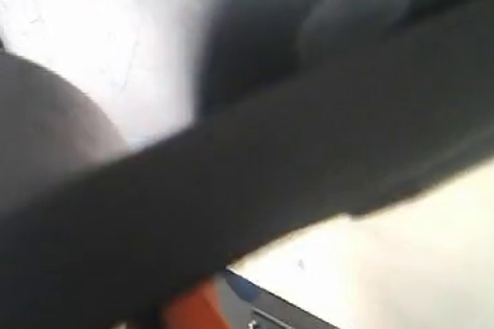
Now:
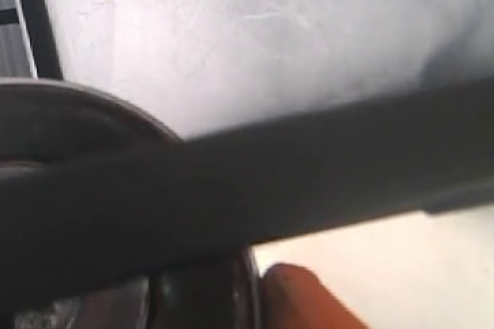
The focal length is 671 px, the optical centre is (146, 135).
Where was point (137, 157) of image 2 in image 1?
moved
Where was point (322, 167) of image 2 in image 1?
moved
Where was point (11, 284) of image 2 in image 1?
on the gripper
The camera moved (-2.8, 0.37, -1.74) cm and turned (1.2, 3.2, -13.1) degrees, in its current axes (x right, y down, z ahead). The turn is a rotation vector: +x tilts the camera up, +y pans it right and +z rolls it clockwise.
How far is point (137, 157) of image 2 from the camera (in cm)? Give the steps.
Match in image 1: it moved, so can't triangulate
Depth ≈ 6.5 cm
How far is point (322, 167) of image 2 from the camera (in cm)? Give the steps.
Match in image 1: it moved, so can't triangulate
Depth ≈ 6.8 cm
